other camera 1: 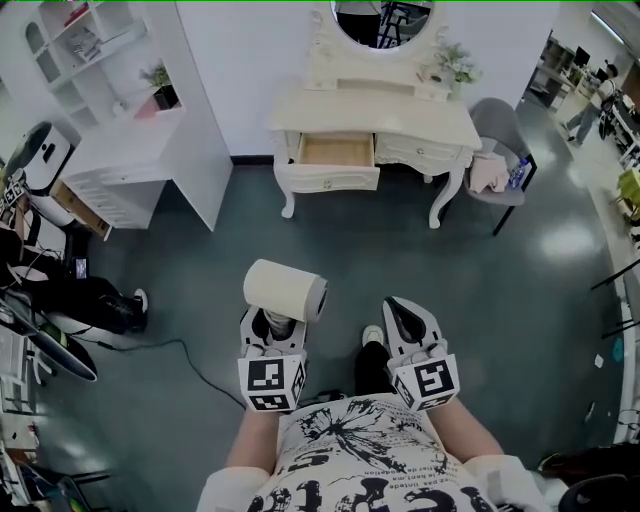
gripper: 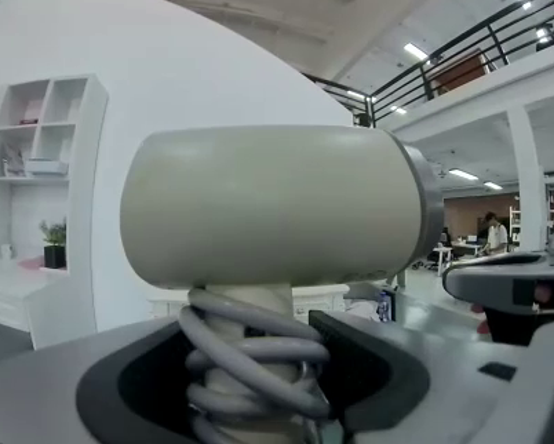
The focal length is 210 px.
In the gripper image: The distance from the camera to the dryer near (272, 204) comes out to three inches.
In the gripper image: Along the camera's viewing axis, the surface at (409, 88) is one hundred twenty-five inches out.
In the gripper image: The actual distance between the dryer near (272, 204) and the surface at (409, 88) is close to one hundred eighty-four inches.
